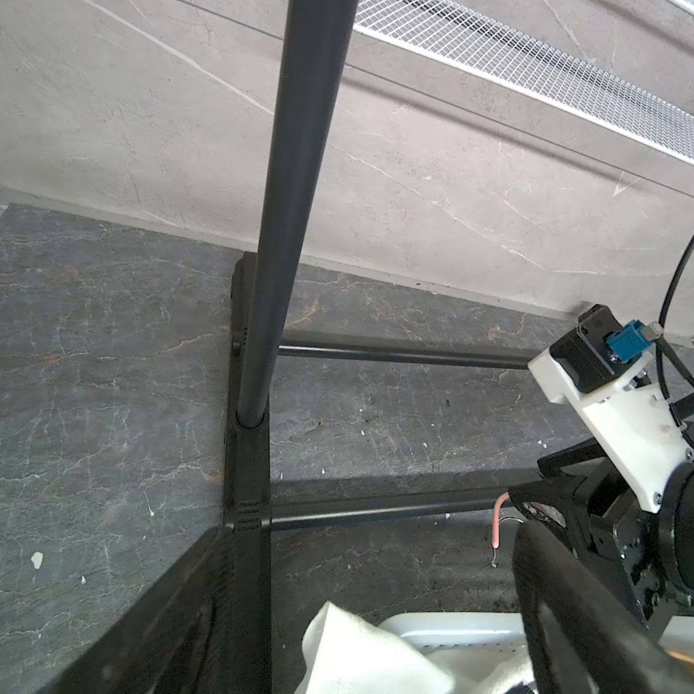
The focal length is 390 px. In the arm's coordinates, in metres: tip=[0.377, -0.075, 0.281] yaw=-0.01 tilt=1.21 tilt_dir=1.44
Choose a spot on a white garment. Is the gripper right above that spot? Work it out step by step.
White garment: at (358, 659)
Spot straight below the gripper: (264, 642)
Error right in the picture ≈ 0.041 m
Error up in the picture ≈ -0.011 m
Picture right, in the arm's axes = (cos(yaw), sin(yaw)) = (cos(-0.01), sin(-0.01)) = (1.000, -0.010)
Picture up, in the arm's axes = (-sin(yaw), cos(yaw)) = (0.010, 1.000)
Move = error right × picture right + error up × picture up = 0.041 × (1.000, -0.010) + (-0.011) × (0.010, 1.000) = (0.041, -0.011) m
Goal = tip + move = (0.377, -0.075) + (0.041, -0.011) = (0.418, -0.086) m
Length of the move = √(0.041² + (-0.011)²) = 0.042 m
Lined up (within 0.02 m)? 0.042 ≥ 0.02, so no
